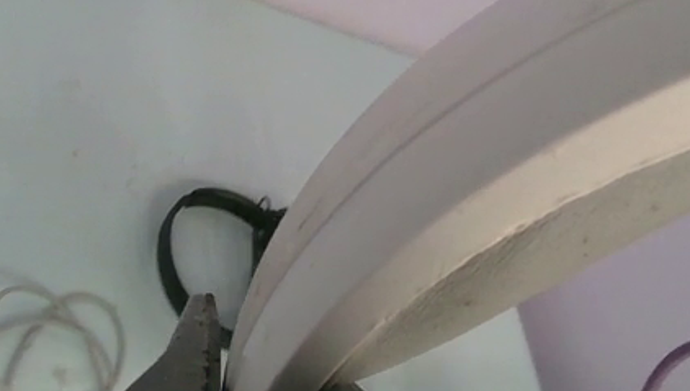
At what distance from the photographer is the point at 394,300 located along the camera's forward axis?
0.073 m

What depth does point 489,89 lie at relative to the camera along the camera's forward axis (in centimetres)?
7.5

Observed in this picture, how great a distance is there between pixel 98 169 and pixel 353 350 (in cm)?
55.0

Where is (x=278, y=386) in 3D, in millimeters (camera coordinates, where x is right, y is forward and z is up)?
(-8, 82, -23)

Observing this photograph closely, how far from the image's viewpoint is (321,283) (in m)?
0.079

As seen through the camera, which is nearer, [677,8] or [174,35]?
[677,8]

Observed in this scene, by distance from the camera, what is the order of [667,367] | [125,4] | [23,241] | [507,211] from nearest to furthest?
[507,211], [23,241], [125,4], [667,367]

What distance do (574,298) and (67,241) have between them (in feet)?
2.104

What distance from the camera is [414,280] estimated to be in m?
0.072

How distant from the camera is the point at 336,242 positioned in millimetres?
80

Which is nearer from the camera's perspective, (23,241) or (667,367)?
(23,241)

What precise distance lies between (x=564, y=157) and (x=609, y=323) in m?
0.883

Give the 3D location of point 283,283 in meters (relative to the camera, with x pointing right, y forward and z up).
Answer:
(-0.008, 0.087, -0.011)

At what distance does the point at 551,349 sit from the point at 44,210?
2.180ft

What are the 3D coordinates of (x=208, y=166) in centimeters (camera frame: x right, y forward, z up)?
(-13.3, 67.0, 2.8)

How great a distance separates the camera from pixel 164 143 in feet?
2.111

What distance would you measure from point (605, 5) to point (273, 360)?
0.052 meters

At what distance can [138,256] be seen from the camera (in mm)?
573

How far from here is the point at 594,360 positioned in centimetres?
88.8

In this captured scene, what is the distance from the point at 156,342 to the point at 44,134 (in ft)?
0.640

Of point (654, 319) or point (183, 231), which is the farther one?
point (654, 319)

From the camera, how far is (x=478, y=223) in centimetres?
6.9

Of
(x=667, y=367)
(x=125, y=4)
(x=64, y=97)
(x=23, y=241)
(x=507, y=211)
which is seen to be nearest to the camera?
(x=507, y=211)
